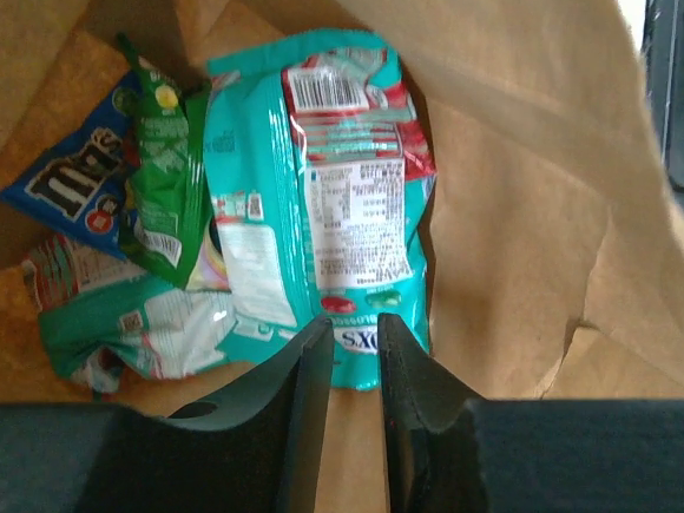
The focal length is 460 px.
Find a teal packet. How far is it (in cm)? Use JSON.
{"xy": [321, 169], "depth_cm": 21.7}
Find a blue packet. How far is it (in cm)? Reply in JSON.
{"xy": [72, 190], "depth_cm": 25.4}
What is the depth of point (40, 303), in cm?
27.3
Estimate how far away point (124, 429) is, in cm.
3.8
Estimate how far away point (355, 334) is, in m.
0.235
